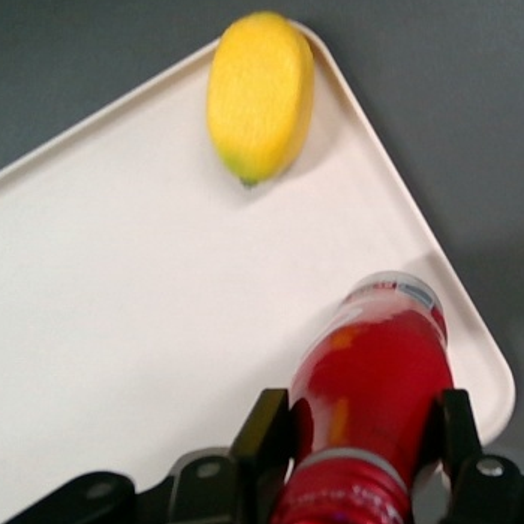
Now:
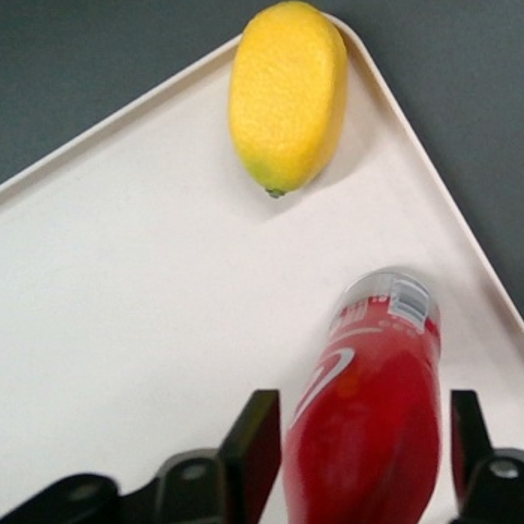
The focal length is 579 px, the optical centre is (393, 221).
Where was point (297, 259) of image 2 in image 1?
[268, 243]
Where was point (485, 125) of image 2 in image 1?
[438, 123]
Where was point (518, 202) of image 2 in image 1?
[467, 193]
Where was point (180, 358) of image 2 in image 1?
[162, 332]
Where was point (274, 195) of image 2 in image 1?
[248, 185]
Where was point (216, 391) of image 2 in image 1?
[195, 362]
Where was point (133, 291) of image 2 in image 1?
[119, 271]
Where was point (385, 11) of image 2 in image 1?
[349, 20]
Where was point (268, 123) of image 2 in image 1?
[242, 122]
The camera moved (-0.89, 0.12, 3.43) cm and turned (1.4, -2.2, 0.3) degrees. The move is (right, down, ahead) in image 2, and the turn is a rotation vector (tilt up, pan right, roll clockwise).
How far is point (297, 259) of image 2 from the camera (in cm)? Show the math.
Match in image 1: (268, 243)
Lens distortion: small
With the camera's turn undone = (268, 243) rotated by (-1.4, 2.2, -0.3) degrees = (291, 258)
Parallax in x = 291 - 297 = -6 px, too small to triangulate
Depth by eye ≈ 29.1 cm
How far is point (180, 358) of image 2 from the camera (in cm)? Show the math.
Match in image 1: (162, 332)
Lens distortion: small
With the camera's turn undone = (162, 332) rotated by (-1.4, 2.2, -0.3) degrees = (187, 346)
Parallax in y = 346 - 358 = -12 px
Pixels from centre = 346 - 221 = 125 px
Depth = (focal length * move down - pixels from centre * move ahead) / parallax = (579 * 0.12 - 125 * 3.43) / (-12) = (69.48 - 428.75) / (-12) = -359.27 / (-12) = 29.9 cm
